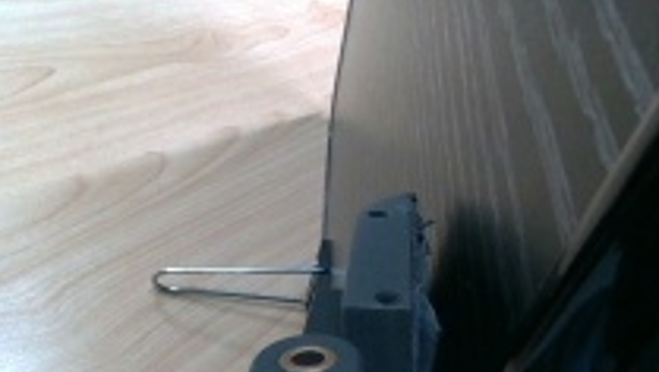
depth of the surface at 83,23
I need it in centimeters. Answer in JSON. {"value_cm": 37.9}
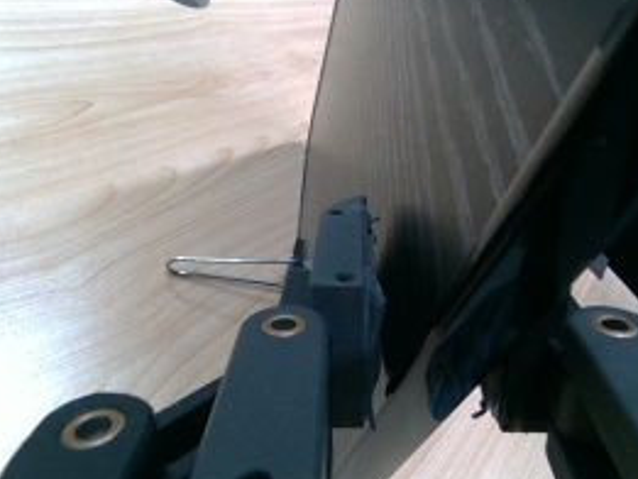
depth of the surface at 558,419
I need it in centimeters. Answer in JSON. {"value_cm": 7.7}
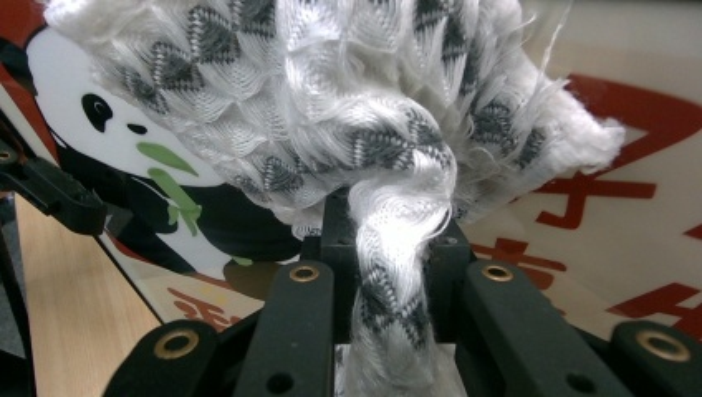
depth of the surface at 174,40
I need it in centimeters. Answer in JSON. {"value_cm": 7.6}
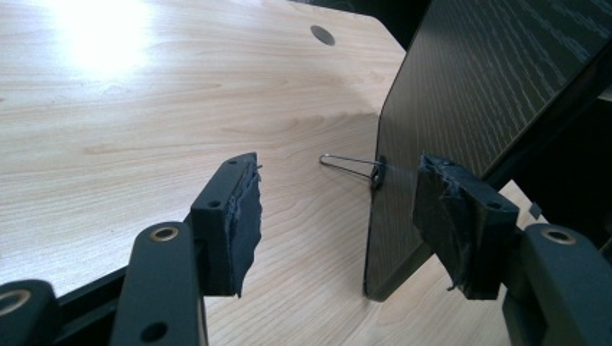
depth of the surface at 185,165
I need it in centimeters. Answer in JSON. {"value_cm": 26.5}
